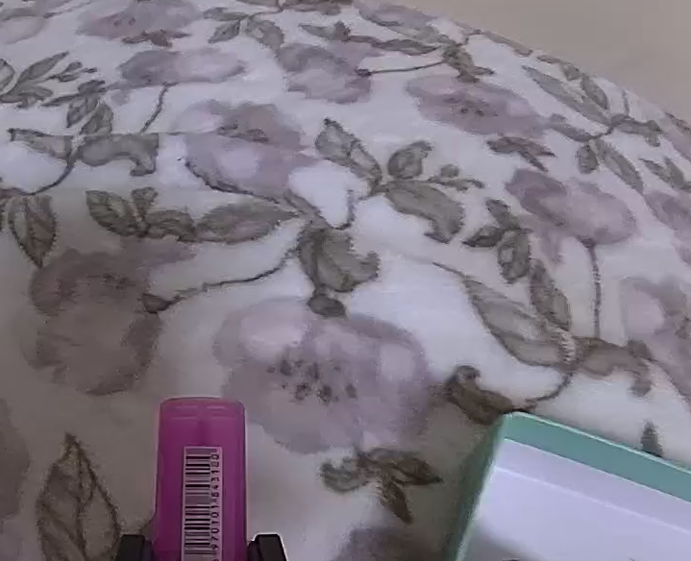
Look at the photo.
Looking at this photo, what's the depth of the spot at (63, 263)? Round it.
The spot at (63, 263) sits about 8 in away.

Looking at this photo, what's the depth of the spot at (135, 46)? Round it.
The spot at (135, 46) sits about 12 in away.

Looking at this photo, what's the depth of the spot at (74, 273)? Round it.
The spot at (74, 273) sits about 8 in away.

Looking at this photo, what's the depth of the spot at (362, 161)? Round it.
The spot at (362, 161) sits about 10 in away.

